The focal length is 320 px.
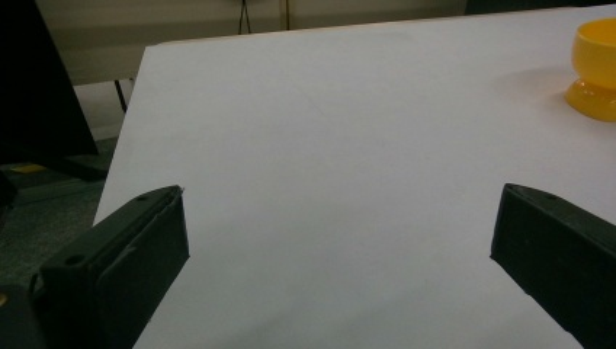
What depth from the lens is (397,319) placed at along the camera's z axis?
129mm

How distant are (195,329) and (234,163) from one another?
0.349ft

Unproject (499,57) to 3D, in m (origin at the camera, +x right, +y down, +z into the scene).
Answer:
(0.216, -0.133, 0.355)

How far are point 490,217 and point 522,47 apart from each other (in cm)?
31.9

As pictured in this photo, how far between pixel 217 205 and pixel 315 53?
0.244 meters

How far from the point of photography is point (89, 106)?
1.345 meters

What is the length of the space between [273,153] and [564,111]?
0.246 m

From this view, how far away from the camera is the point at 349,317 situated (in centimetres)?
12.9

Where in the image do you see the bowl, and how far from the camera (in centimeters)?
(596, 69), 22.8 centimeters

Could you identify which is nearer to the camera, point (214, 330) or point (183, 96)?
point (214, 330)

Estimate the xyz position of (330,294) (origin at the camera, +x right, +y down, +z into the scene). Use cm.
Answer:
(1.0, 5.2, 13.7)

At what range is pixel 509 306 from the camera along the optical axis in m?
0.133

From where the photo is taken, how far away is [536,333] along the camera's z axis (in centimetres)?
12.5

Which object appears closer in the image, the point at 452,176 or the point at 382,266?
the point at 382,266

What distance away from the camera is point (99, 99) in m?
1.392

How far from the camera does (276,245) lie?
0.157 m

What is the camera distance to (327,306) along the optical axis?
133 millimetres

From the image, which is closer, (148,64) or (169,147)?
(169,147)
